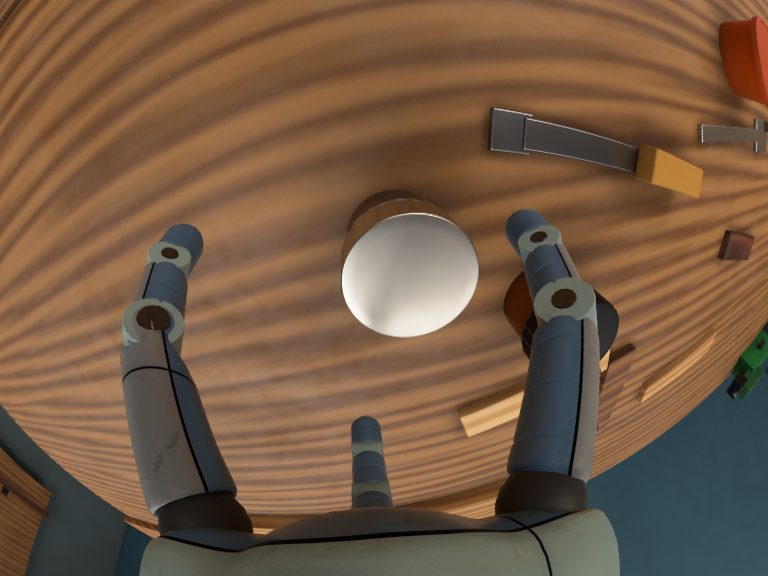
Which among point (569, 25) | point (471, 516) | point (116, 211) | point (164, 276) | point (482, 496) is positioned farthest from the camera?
point (471, 516)

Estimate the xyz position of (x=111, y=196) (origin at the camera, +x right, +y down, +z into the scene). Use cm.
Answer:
(-19.2, -6.5, 14.6)

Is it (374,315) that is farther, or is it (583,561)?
(374,315)

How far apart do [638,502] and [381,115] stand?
1967 mm

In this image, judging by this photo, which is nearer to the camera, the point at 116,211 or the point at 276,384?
the point at 116,211

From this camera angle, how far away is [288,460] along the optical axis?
306 mm

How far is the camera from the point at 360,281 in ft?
0.434

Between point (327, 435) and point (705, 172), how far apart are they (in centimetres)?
50.4

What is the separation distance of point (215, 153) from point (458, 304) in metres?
0.162

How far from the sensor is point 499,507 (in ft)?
0.145

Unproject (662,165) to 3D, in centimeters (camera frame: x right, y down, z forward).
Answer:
(20.7, -9.1, 14.5)

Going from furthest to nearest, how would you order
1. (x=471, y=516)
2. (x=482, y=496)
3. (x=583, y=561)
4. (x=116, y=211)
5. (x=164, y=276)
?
(x=471, y=516), (x=482, y=496), (x=116, y=211), (x=164, y=276), (x=583, y=561)

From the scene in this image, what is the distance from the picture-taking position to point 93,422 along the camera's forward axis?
264mm

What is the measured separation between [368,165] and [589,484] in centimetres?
186.4

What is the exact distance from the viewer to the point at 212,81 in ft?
0.416

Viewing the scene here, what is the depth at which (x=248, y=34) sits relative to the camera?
0.116 m

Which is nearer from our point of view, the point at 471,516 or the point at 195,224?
the point at 195,224

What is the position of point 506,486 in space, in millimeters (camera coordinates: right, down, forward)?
(23, 38, 46)

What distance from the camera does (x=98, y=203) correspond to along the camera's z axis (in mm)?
146

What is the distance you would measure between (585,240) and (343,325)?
20.1cm

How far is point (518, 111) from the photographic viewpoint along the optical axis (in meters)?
0.149

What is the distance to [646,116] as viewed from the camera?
0.153 m

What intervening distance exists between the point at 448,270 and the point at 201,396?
25.8 cm
